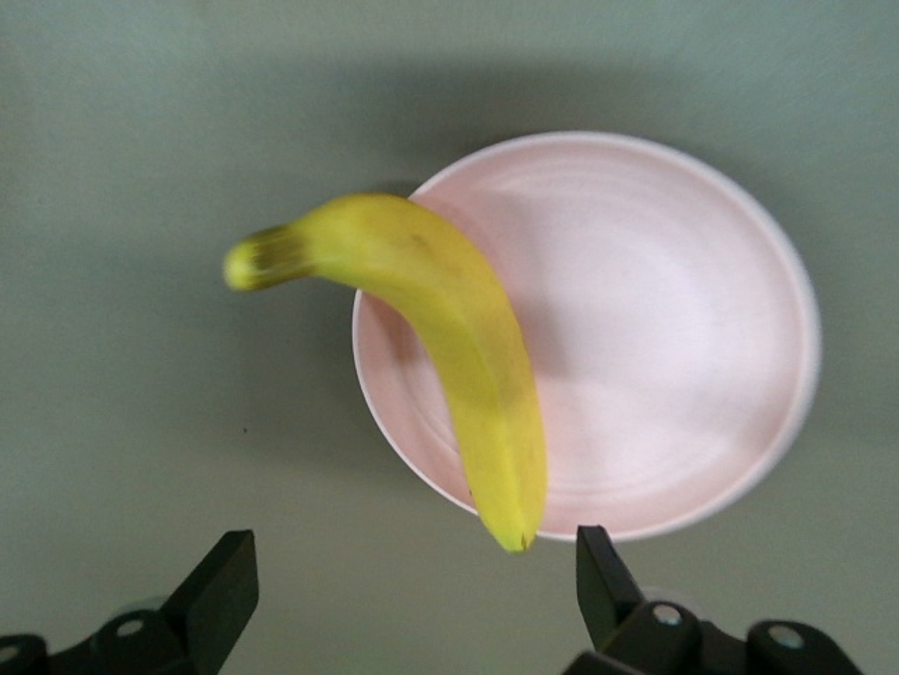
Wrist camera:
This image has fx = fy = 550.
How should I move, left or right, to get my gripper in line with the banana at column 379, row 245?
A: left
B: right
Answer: A
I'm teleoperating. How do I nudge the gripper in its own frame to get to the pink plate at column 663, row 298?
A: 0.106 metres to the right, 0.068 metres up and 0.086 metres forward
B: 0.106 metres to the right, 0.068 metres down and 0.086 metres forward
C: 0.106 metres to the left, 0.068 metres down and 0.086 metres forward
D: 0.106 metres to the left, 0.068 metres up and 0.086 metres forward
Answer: A
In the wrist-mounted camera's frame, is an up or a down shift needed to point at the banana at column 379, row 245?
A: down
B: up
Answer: B
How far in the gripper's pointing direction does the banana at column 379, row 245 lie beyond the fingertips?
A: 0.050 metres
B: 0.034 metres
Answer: A
